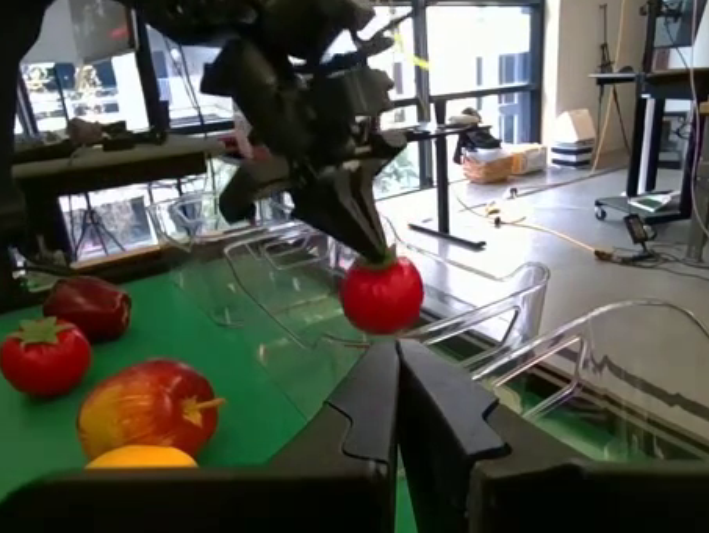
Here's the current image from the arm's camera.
Find a red tomato. Give the pixel, then the depth in m. -> (384, 293), 0.40m
